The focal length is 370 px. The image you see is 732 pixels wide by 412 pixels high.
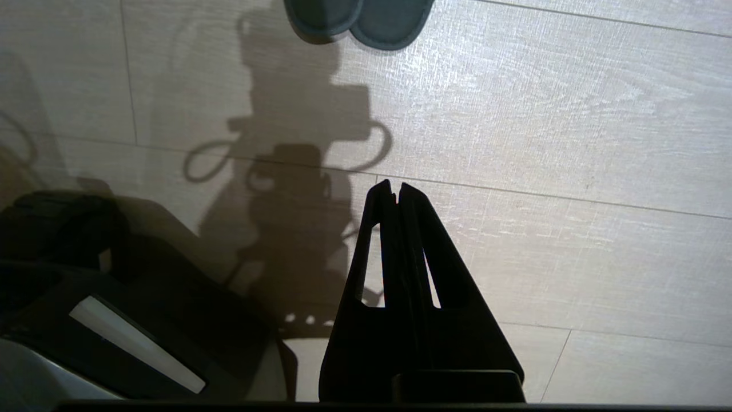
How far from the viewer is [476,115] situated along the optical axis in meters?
0.412

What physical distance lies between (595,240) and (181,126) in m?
0.527

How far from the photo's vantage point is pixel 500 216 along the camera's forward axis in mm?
460

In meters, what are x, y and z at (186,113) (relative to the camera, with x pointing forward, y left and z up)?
(0.413, 0.204, 0.104)

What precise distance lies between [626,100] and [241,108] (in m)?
0.428

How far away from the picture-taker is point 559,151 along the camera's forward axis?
427 mm

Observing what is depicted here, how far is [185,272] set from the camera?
0.493 m

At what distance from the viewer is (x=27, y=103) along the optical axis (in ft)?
1.341

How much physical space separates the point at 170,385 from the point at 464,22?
42.1 centimetres

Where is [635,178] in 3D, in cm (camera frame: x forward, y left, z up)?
(43.9, -32.2, 3.2)

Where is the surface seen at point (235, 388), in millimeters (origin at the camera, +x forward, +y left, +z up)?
(332, 120, -165)

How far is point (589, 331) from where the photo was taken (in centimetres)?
53.0

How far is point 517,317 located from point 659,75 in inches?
13.46

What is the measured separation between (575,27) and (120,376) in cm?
50.4

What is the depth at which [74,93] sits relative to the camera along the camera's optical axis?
40.5cm

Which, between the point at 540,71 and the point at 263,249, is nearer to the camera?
the point at 540,71

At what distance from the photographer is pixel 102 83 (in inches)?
15.78

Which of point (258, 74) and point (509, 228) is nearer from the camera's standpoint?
point (258, 74)

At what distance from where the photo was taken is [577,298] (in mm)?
509

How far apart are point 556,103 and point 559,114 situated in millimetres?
14

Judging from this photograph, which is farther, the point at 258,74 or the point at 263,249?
the point at 263,249
